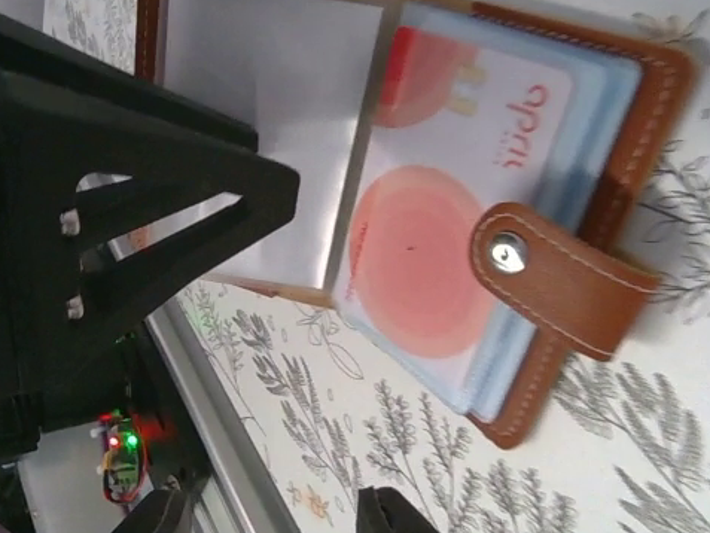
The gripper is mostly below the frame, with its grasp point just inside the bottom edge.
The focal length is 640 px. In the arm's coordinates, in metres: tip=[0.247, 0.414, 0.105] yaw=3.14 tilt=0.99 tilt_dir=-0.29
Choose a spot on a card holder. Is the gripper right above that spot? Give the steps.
Card holder: at (548, 268)
Where the gripper would land: (630, 390)
Error right in the image ≈ -0.008 m
Error up in the image ≈ 0.029 m
Image right, in the arm's axes = (cos(yaw), sin(yaw)) = (cos(3.14), sin(3.14)) = (-1.000, 0.002)
Image up, in the arm's axes = (-sin(yaw), cos(yaw)) = (-0.002, -1.000)
Move = error right × image right + error up × image up = -0.008 × (-1.000, 0.002) + 0.029 × (-0.002, -1.000) = (0.008, -0.029) m
Target = tip + move = (0.247, 0.414) + (0.008, -0.029) = (0.255, 0.385) m
Distance to move = √(0.008² + (-0.029)²) = 0.030 m
Lined up (within 0.02 m)? 0.030 ≥ 0.02, so no
